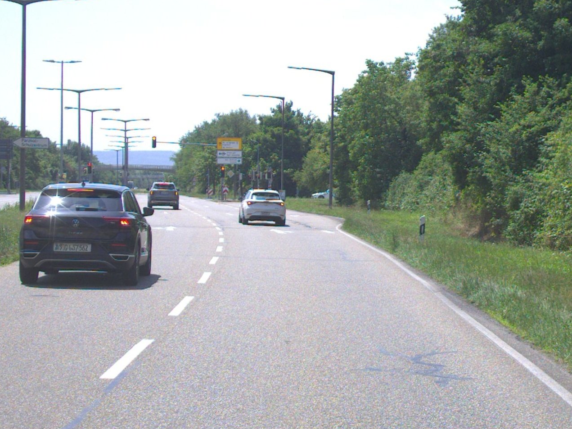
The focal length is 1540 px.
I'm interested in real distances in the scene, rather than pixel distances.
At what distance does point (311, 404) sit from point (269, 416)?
676 millimetres

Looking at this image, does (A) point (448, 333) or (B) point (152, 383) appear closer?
(B) point (152, 383)

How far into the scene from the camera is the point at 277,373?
12.9 metres

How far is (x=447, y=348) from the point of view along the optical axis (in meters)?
15.5

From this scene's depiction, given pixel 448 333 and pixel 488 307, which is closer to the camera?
pixel 448 333

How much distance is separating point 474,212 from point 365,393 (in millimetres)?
51916

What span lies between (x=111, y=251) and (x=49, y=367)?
9.11 meters

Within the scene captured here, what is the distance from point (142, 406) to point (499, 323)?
8516mm

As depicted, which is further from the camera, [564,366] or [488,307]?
[488,307]

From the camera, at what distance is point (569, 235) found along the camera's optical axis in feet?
132

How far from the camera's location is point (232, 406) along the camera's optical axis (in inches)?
434

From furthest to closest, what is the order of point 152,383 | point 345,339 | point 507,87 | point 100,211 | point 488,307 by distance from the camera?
point 507,87 → point 100,211 → point 488,307 → point 345,339 → point 152,383

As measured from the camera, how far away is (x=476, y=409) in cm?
1107

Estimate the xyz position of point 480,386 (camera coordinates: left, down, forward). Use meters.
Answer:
(-1.56, 1.37, 12.31)

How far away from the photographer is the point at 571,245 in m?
37.8

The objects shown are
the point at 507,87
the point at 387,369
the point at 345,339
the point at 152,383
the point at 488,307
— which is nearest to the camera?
the point at 152,383

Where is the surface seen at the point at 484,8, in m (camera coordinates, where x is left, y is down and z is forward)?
(-6.86, -7.07, 53.24)

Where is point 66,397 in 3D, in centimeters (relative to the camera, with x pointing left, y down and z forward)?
(160, 132, 1128)

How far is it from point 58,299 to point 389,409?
10.4 meters

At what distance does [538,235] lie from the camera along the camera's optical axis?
43274 mm

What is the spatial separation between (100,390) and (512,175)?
117ft

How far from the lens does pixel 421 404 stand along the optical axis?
444 inches

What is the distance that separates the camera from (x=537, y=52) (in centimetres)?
4856
